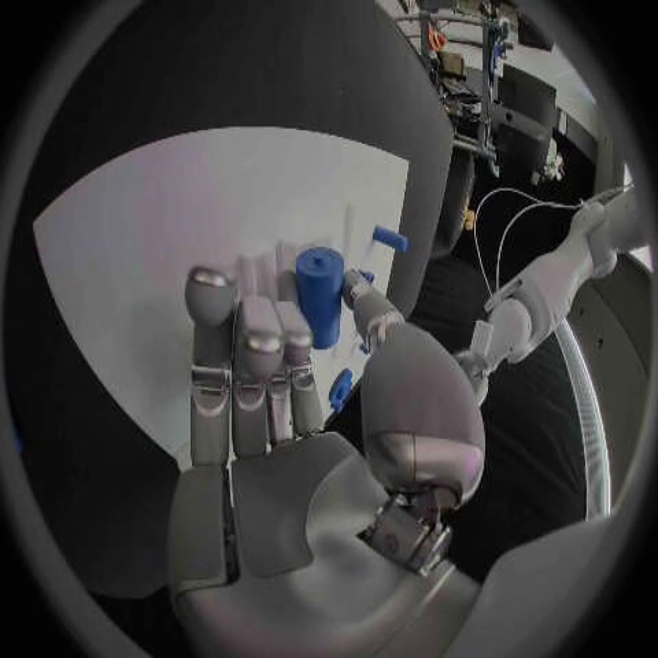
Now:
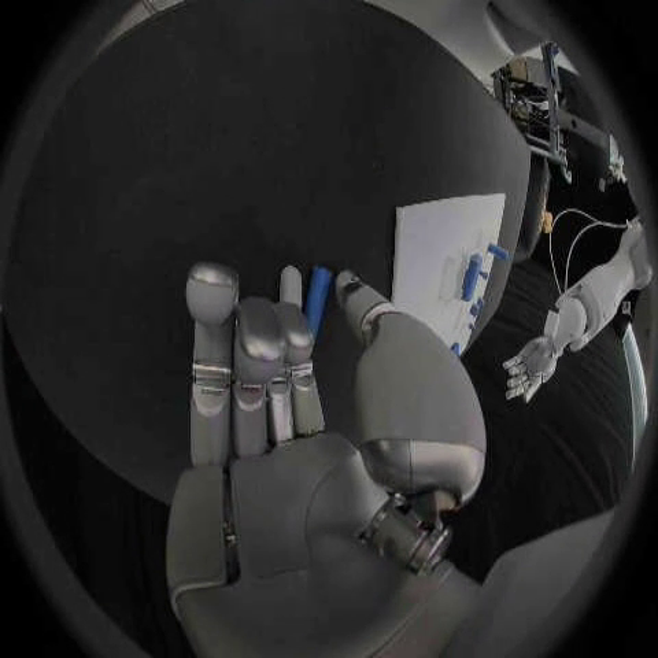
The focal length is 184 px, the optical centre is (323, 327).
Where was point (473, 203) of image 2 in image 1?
[316, 147]
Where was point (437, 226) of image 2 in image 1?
[172, 201]
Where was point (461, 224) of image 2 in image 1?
[275, 185]
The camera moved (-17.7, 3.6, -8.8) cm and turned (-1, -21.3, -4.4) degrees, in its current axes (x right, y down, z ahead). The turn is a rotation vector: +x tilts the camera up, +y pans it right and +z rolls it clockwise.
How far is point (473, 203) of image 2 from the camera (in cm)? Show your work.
Same point in image 1: (316, 147)
Lens distortion: too large to triangulate
Depth by eye ~ 19.4 cm
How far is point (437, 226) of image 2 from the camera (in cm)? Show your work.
Same point in image 1: (172, 201)
Lens distortion: too large to triangulate
Depth by eye ~ 17.7 cm
